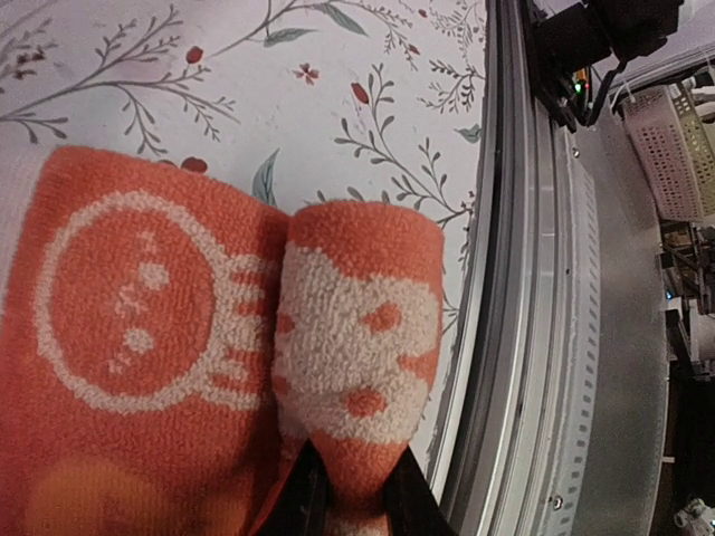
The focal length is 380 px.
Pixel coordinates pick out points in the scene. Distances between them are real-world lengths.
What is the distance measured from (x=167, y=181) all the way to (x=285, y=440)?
69 millimetres

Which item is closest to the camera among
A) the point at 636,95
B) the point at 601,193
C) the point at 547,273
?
the point at 547,273

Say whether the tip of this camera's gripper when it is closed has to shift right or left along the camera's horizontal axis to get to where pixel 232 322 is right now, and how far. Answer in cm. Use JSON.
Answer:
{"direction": "left", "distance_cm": 2.8}

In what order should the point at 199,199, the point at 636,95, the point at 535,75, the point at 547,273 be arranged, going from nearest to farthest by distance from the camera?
the point at 199,199 → the point at 547,273 → the point at 535,75 → the point at 636,95

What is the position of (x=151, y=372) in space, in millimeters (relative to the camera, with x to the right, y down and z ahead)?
(-45, 24, 74)

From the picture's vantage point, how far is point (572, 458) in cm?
20.3

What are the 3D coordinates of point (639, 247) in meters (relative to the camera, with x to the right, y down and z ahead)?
(0.380, -0.021, 0.409)

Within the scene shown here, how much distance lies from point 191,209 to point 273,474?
69mm

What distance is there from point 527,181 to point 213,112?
194 mm

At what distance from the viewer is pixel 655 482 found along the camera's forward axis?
1.243ft

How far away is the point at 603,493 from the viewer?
0.778ft

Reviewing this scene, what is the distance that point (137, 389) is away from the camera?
0.236ft

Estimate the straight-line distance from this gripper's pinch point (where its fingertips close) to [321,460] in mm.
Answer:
22

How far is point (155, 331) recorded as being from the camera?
77mm

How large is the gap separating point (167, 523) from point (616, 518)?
1.359 ft

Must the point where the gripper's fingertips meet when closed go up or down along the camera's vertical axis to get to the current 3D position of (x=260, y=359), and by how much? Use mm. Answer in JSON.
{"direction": "up", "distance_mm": 29}

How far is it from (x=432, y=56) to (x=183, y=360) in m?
0.20

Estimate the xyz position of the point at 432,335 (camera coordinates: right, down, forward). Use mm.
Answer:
(18, 16, 84)

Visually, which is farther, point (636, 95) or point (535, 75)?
point (636, 95)

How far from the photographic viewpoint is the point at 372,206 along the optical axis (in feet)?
0.27

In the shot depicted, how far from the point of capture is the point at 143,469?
68mm

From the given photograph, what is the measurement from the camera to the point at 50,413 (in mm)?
60

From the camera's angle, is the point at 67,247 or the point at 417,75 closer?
the point at 67,247

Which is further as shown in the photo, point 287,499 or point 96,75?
point 96,75

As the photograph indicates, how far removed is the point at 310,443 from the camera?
0.08 meters

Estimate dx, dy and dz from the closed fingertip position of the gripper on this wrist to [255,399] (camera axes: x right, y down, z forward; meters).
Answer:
(-0.023, -0.020, -0.010)

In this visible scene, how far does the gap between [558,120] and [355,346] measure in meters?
0.31
